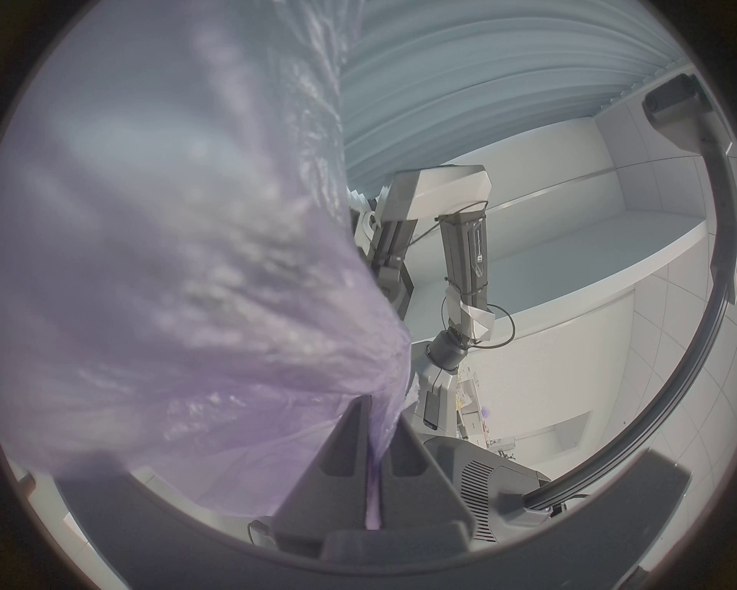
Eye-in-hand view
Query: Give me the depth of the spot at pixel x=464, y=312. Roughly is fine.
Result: ~14 in
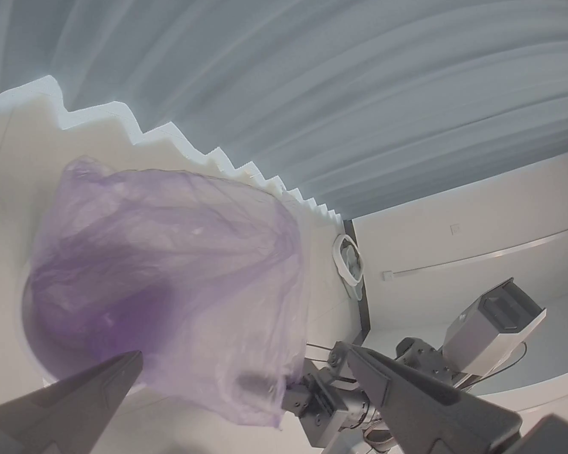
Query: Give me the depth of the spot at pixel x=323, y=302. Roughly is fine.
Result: ~52 in
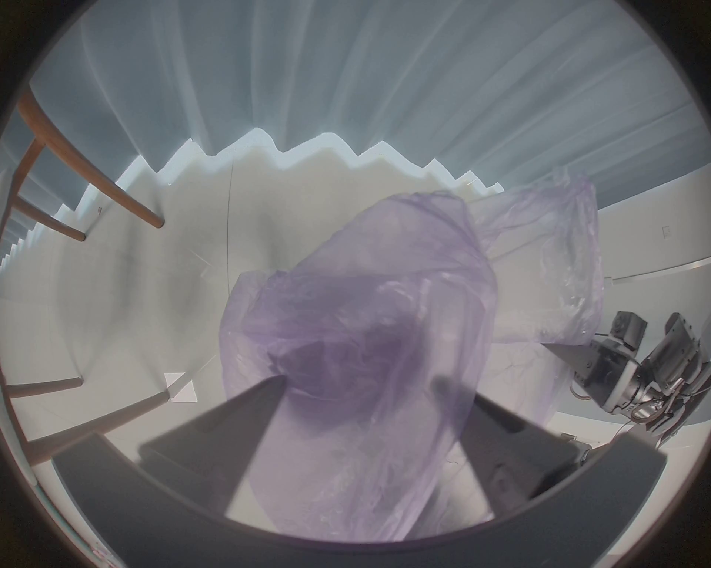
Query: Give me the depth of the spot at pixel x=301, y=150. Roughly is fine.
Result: ~20 in
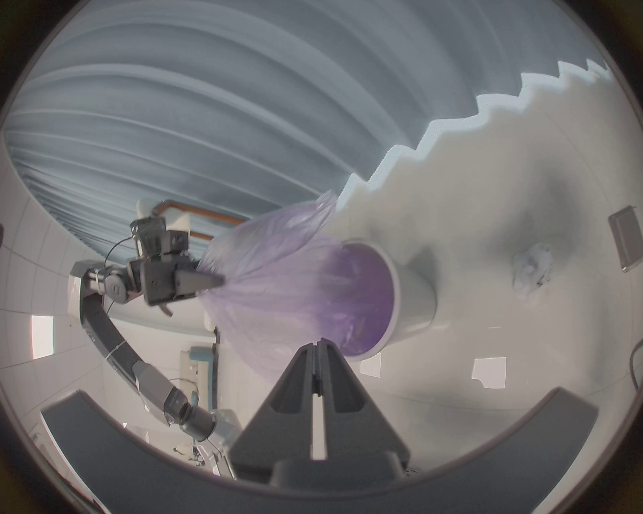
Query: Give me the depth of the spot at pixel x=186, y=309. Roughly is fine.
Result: ~120 in
